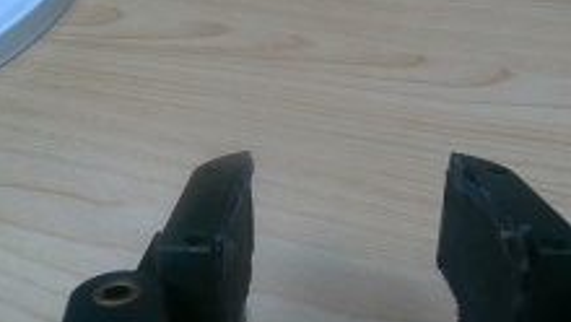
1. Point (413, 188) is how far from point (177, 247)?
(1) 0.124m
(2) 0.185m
1
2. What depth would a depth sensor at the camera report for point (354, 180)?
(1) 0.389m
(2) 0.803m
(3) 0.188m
3
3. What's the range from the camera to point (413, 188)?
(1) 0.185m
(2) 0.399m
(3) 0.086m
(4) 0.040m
1
